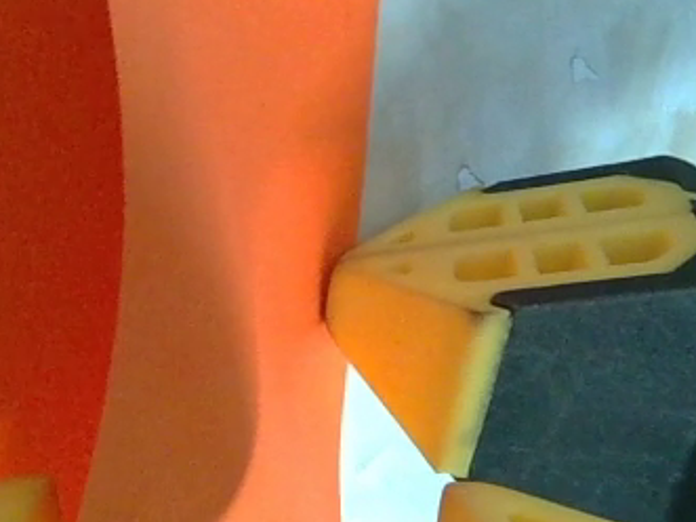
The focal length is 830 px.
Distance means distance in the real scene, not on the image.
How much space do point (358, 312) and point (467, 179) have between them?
0.05m

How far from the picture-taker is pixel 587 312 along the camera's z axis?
12.5 cm

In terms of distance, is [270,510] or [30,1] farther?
[270,510]

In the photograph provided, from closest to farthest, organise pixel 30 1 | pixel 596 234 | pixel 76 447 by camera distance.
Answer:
pixel 30 1 < pixel 76 447 < pixel 596 234

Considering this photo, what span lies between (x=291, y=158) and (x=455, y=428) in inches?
2.03

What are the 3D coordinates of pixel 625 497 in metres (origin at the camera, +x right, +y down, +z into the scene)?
(0.043, 0.037, 0.138)

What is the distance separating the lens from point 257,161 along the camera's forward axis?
13.6cm

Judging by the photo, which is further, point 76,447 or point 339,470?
point 339,470

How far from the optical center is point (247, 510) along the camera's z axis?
0.519ft

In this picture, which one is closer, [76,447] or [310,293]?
[76,447]

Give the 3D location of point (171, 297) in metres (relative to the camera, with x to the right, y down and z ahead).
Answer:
(-0.028, 0.006, 0.129)

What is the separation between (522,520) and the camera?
8.5 cm

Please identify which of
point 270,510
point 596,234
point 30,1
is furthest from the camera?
point 270,510

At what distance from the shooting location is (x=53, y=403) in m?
0.12

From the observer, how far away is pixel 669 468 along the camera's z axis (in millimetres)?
135

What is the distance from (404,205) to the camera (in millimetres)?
172

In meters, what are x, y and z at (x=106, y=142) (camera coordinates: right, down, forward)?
(-0.033, -0.016, 0.110)

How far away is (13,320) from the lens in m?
0.11

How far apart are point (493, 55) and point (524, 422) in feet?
0.28

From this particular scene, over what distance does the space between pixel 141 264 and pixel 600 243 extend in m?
0.07

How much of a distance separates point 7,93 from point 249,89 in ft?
0.14

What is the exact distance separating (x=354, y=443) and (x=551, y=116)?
0.09m

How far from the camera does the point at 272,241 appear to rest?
143 millimetres
